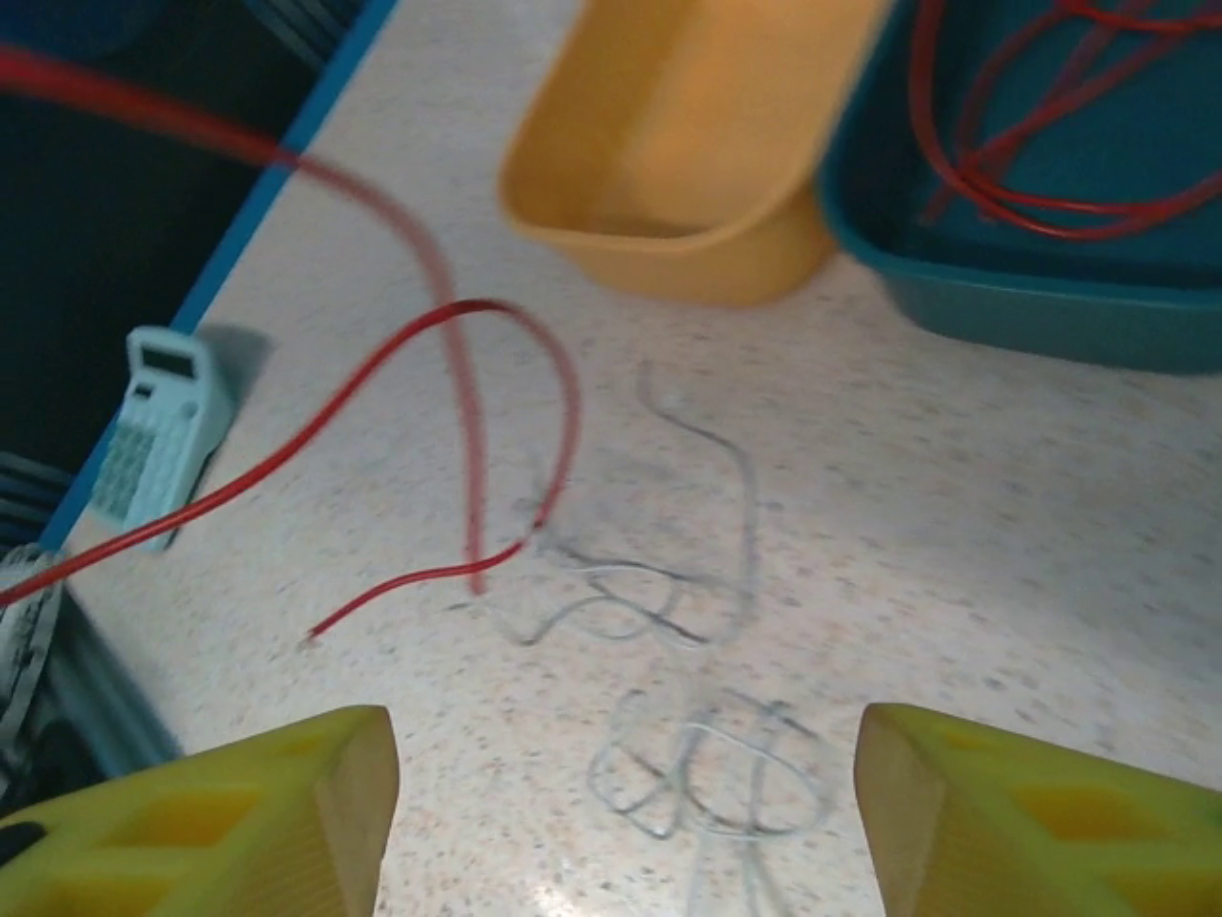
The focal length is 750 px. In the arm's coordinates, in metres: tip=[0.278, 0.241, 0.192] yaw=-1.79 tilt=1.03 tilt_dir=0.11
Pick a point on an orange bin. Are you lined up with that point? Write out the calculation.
Orange bin: pixel (676, 128)
Going straight down, the gripper lands at: (898, 811)
Offset right in the picture ~ -0.051 m
Offset up in the picture ~ 0.329 m
Picture right, in the arm's axes = (cos(yaw), sin(yaw)) = (cos(-1.79), sin(-1.79)) = (-0.217, -0.976)
Picture up, in the arm's axes = (-sin(yaw), cos(yaw)) = (0.976, -0.217)
Move = offset right * picture right + offset up * picture up = -0.051 * (-0.217, -0.976) + 0.329 * (0.976, -0.217) = (0.332, -0.022) m
Goal = tip + move = (0.278, 0.241) + (0.332, -0.022) = (0.610, 0.219) m
Length of the move = sqrt(0.332**2 + (-0.022)**2) = 0.333 m
Lined up (within 0.02 m)? 0.333 >= 0.02, so no
